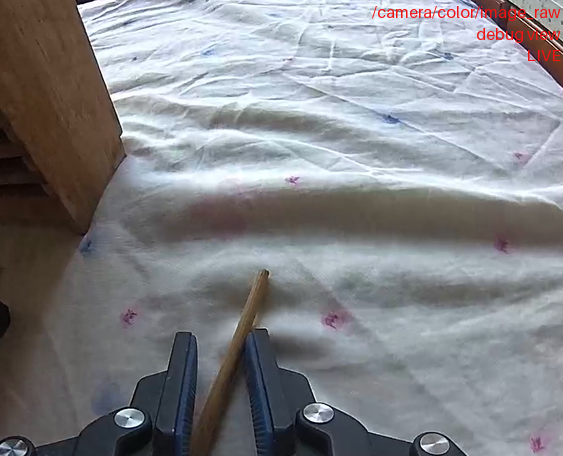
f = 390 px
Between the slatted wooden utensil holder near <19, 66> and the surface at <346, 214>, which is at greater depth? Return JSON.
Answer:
{"result": "surface at <346, 214>"}
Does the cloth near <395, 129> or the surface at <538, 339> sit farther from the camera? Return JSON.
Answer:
{"result": "cloth near <395, 129>"}
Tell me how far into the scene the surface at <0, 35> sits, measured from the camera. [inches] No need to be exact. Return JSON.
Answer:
{"result_in": 3}
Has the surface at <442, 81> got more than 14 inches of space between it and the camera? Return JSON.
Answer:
{"result": false}
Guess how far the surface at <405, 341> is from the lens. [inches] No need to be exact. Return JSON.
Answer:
{"result_in": 5}
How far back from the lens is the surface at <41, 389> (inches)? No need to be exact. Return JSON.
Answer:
{"result_in": 4}
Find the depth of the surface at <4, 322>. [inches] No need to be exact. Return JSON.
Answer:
{"result_in": 5}
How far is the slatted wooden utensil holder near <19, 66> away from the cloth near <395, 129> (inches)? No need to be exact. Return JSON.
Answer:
{"result_in": 6}
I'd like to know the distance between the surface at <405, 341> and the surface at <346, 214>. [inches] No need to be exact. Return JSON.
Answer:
{"result_in": 2}
